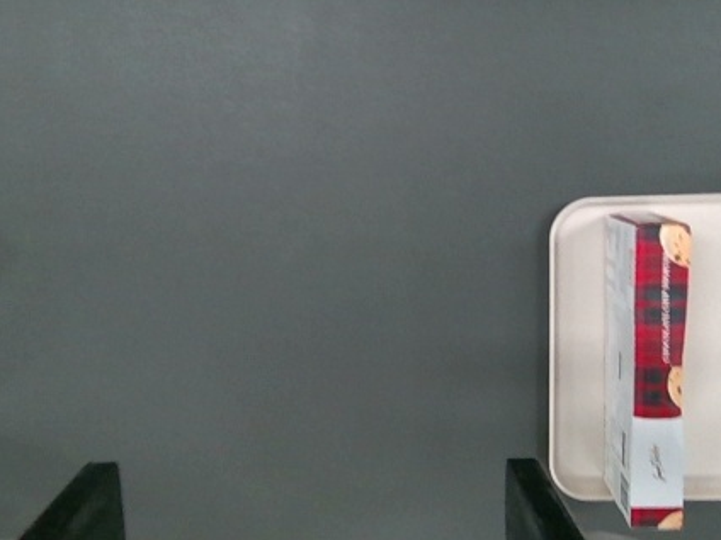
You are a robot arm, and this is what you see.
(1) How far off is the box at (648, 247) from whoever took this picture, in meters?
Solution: 0.468 meters
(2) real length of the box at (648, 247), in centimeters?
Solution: 23.6 centimeters
